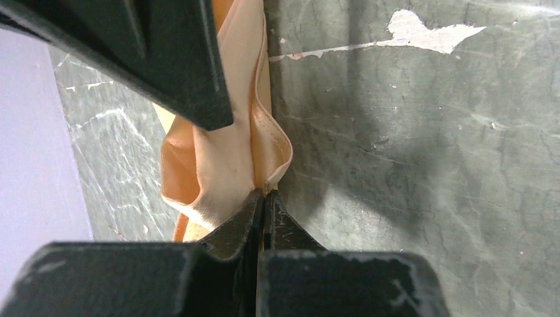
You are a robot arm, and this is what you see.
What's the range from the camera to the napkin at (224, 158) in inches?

It's roughly 5.5 inches from the lens.

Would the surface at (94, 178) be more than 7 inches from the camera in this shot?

yes

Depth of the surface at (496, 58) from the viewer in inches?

3.9 inches.

